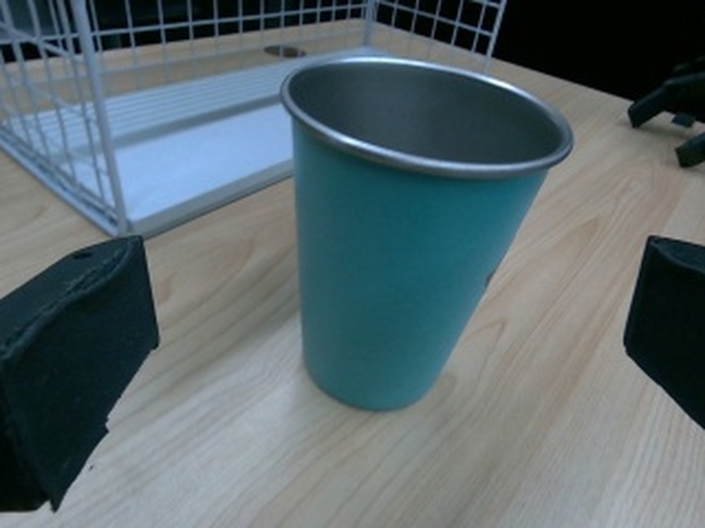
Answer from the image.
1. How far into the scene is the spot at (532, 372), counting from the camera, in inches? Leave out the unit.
8
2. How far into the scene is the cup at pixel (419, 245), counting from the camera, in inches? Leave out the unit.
5
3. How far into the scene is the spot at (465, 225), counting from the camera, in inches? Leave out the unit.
5
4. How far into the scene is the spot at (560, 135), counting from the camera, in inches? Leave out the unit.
5
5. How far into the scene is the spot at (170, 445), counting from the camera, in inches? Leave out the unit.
7
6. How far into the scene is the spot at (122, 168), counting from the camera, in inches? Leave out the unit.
11
